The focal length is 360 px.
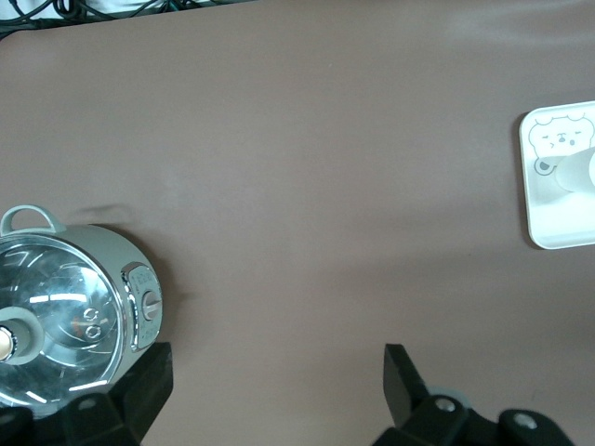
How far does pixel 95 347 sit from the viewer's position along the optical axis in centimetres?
49.5

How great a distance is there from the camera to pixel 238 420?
592 millimetres

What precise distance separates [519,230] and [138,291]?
0.580 meters

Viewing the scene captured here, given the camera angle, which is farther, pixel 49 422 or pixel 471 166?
pixel 471 166

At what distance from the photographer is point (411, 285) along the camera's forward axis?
1.896 feet

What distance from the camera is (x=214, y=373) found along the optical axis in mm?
589

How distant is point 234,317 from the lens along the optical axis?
22.99 inches

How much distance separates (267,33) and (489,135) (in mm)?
384

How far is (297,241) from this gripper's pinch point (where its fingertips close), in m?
0.414

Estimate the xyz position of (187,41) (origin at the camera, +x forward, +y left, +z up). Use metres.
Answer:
(0.561, 0.178, 0.292)

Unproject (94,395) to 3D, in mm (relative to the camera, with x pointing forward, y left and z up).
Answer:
(110, 64, -52)

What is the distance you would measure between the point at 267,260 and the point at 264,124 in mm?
216

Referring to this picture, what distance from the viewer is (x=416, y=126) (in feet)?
1.852

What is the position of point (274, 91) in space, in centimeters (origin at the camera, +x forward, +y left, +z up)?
(56.4, 4.0, 21.3)

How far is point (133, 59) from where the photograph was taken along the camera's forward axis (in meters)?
0.564

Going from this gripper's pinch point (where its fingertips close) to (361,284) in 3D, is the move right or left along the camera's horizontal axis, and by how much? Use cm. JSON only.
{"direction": "right", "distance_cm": 10.8}

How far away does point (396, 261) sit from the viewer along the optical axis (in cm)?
57.6

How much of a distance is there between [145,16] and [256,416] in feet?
2.194

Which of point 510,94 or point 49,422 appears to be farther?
point 510,94

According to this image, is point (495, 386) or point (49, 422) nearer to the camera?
point (49, 422)

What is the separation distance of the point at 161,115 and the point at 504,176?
552 mm

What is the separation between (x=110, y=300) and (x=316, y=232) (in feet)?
1.017

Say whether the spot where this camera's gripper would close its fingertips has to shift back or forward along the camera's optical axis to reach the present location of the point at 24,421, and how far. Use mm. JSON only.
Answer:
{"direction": "back", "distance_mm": 67}

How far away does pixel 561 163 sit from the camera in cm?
56.3

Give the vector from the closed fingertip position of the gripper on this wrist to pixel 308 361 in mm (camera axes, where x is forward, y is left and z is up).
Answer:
(422, -23, -158)
